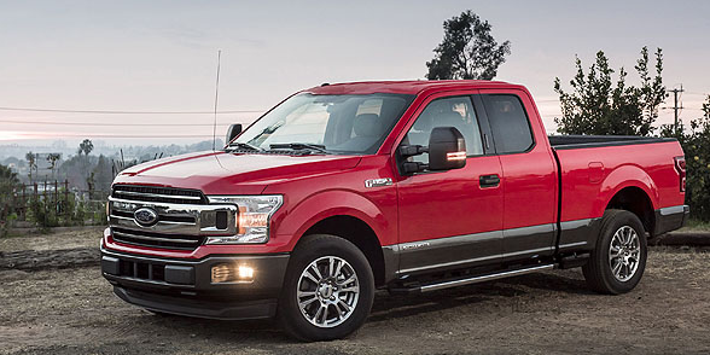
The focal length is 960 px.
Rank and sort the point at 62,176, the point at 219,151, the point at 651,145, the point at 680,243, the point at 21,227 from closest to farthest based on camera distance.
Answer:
the point at 219,151
the point at 651,145
the point at 680,243
the point at 21,227
the point at 62,176

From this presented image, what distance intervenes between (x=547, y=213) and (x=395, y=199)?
78.6 inches

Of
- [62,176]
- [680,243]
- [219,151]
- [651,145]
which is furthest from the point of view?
[62,176]

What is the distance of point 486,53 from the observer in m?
79.4

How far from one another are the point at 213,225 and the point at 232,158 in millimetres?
1033

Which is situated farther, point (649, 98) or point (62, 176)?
point (62, 176)

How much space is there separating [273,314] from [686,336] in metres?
3.51

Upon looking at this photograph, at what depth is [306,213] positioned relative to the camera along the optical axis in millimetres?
7330

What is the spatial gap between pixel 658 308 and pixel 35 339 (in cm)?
581

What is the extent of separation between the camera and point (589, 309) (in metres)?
9.33

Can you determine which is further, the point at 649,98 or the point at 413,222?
the point at 649,98

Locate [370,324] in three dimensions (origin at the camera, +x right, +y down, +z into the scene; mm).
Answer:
(133, 1295, 8493)

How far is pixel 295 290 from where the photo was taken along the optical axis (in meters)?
7.34

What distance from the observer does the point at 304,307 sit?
24.5ft

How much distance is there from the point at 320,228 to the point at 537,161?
8.09 feet

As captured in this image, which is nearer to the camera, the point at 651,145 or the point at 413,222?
the point at 413,222

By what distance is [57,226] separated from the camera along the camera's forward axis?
23.1 meters

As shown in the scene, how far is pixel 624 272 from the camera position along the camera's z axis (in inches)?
401

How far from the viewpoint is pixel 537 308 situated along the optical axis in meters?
9.37

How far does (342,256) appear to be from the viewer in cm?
750

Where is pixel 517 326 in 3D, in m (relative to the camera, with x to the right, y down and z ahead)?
(1.42, 1.31, 8.44)

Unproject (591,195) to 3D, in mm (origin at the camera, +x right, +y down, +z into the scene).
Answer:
(2355, 175, 9611)

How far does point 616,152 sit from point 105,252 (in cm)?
523
